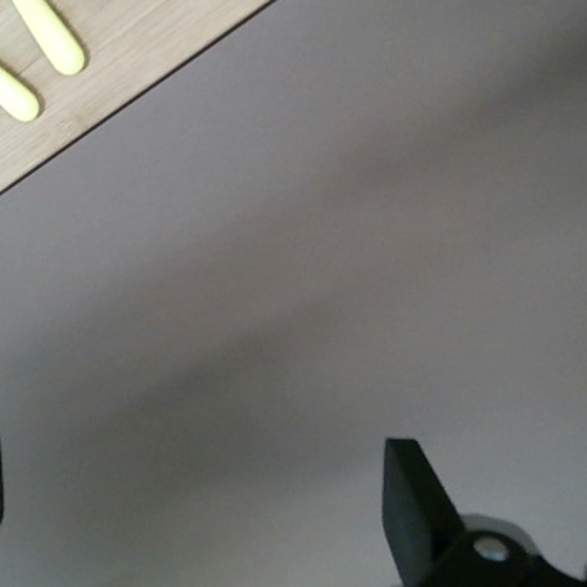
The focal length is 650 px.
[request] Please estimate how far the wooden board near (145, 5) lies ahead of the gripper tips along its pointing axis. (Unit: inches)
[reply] The gripper's remaining advance to be level with the wooden board near (145, 5) is 9.9 inches.
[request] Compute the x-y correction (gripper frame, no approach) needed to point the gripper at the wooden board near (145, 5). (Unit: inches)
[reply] Aligning the claw with the wooden board near (145, 5) in the end effector's frame takes 1.8 inches to the left and 6.3 inches up.
